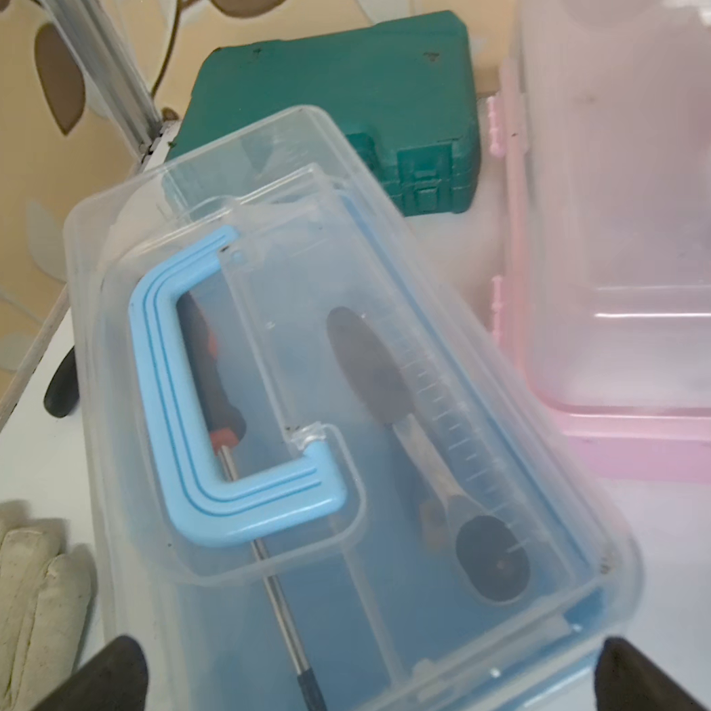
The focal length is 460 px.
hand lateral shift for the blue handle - 48 millimetres left
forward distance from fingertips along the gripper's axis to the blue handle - 54 millimetres
